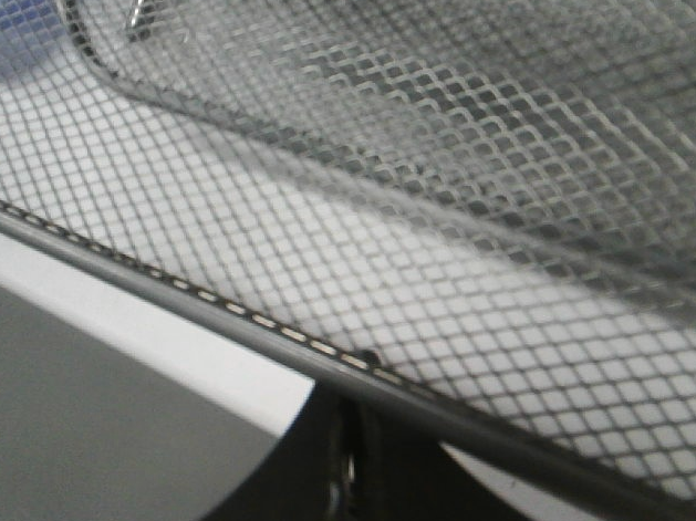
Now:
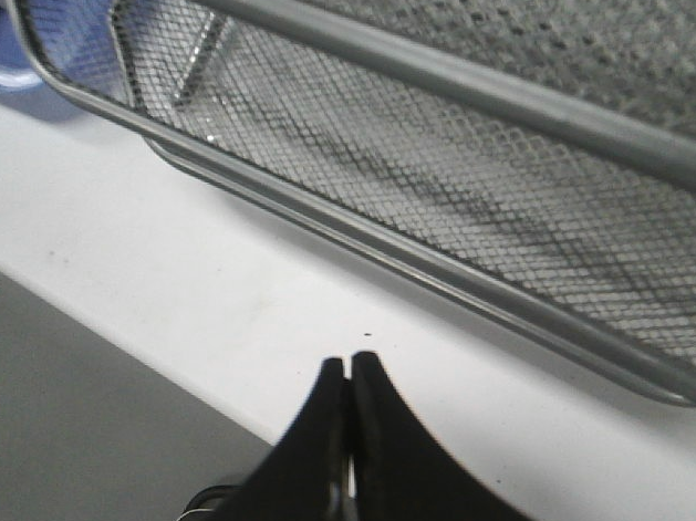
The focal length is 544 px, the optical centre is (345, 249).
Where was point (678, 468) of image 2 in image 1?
out of view
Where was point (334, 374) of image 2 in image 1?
on the gripper
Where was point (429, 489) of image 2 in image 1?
on the gripper
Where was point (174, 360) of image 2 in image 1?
[163, 341]
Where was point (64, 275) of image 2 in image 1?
[33, 259]
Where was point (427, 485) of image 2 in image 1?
on the gripper
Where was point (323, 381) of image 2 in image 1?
on the gripper
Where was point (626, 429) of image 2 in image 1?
out of view
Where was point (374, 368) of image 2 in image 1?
on the gripper
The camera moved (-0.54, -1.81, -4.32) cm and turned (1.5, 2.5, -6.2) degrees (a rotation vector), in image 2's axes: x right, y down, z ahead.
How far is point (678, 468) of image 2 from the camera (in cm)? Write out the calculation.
In image 1: out of view, so can't triangulate
Estimated depth: about 20.0 cm
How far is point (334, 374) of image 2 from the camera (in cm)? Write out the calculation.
In image 1: it moves with the camera, so can't triangulate
Estimated depth: about 10.2 cm
